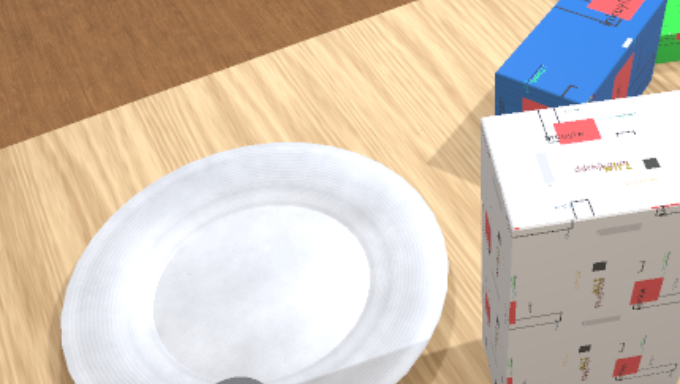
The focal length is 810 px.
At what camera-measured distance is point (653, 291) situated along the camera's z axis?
0.343 meters

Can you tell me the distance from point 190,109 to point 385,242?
21.7 cm

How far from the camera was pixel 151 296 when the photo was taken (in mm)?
533

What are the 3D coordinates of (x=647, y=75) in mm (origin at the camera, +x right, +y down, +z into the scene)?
(235, -91, 595)

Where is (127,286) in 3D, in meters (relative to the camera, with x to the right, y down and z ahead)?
(-0.133, 0.060, 0.534)

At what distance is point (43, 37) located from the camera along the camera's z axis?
7.846 feet

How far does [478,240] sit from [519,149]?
0.679 feet

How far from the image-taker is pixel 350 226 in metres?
0.549

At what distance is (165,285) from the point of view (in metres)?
0.538

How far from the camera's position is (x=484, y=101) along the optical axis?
0.622 m

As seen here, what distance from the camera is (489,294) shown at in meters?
0.410

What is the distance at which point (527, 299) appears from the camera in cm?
33.8

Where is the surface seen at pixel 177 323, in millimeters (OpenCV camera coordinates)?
(-99, 81, 516)

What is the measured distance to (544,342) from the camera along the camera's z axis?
14.39 inches
